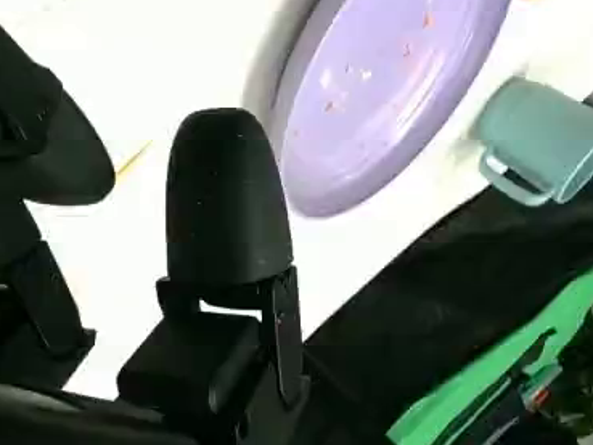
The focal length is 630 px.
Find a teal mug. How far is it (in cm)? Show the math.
Pixel: (540, 134)
Endpoints: (514, 199), (565, 97)
Size in the image = sqrt((565 - 514)**2 + (199 - 97)**2) = 114 px
Real size ~ 9.0 cm
Distance from the camera = focal length * real size / size in the image = 630 * 9.0 / 114 = 49.7 cm
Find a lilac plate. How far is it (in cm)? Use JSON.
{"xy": [394, 45], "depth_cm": 37.1}
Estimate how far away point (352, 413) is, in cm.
86.8
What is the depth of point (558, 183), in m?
0.51
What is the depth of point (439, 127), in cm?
43.2
